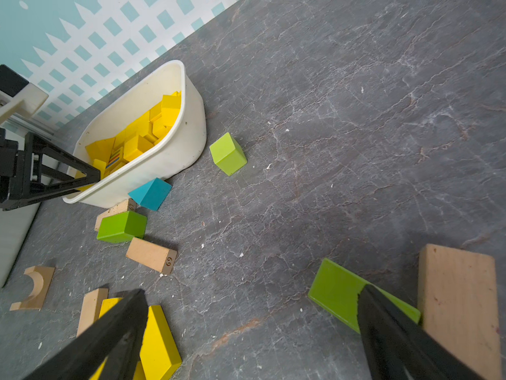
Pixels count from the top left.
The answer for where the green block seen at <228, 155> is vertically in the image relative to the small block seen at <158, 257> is up.
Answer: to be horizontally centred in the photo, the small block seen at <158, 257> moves right.
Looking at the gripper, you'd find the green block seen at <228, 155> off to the left in this shot.
